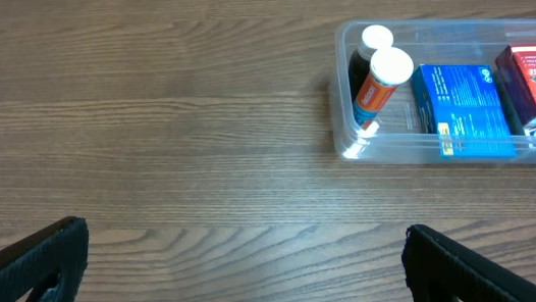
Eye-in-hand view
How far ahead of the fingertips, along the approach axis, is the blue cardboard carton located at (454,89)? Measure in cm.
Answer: 28.4cm
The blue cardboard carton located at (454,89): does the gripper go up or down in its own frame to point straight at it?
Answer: Down
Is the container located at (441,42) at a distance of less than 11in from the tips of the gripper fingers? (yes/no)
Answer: No
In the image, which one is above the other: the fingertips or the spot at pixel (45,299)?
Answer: The fingertips
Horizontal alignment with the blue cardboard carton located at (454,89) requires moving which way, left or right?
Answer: Right
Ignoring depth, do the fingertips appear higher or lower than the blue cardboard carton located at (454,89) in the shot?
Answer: Lower
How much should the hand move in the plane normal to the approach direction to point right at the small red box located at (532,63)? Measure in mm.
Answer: Right 303mm and down 27mm
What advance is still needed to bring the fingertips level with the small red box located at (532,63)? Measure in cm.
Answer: 26.6cm
